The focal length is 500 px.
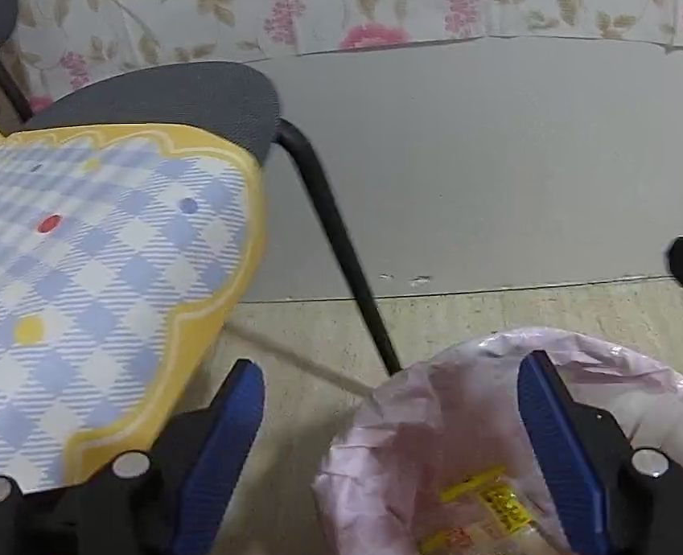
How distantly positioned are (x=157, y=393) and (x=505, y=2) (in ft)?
1.648

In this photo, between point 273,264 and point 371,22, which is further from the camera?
point 273,264

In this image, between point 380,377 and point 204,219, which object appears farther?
point 380,377

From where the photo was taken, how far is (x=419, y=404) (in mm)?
351

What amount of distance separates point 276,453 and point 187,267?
1.552ft

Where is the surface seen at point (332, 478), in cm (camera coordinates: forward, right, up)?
(30.6, -0.8, -13.1)

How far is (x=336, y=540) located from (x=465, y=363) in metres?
0.162

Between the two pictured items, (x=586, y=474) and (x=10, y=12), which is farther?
(x=10, y=12)

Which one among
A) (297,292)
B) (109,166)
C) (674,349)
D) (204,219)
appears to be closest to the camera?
(204,219)

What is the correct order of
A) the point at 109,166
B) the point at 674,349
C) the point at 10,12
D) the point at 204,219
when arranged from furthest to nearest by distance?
1. the point at 674,349
2. the point at 10,12
3. the point at 109,166
4. the point at 204,219

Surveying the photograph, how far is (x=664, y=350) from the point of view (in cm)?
62.3

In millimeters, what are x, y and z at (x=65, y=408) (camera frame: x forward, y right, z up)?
(181, -117, -56)

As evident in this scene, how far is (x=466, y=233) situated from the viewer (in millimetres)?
691

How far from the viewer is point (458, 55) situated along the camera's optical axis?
1.678ft

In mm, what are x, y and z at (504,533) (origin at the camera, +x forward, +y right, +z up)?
(403, 146, -243)

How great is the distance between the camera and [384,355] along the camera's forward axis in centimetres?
53.6

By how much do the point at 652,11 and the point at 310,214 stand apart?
52.5 cm

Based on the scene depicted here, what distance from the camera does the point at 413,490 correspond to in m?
0.383

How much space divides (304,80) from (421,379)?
382 mm

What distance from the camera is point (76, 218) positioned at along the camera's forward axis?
0.769 feet

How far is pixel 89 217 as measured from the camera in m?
0.232

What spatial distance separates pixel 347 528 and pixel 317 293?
1.798ft

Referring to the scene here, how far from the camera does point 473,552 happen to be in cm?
39.8
